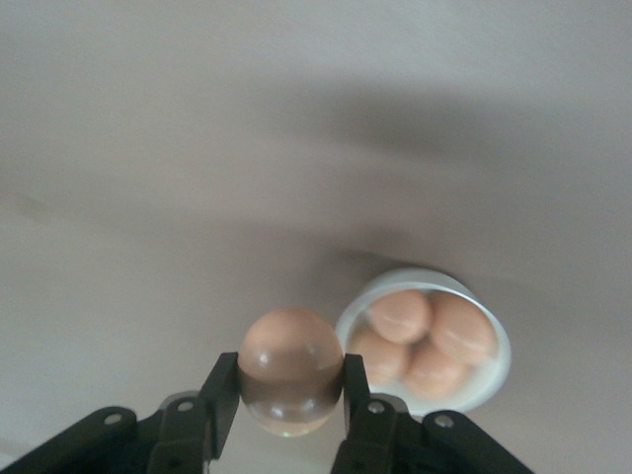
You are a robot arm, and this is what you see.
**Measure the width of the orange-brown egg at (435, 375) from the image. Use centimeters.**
4.1 cm

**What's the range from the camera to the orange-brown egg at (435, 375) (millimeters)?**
283 mm

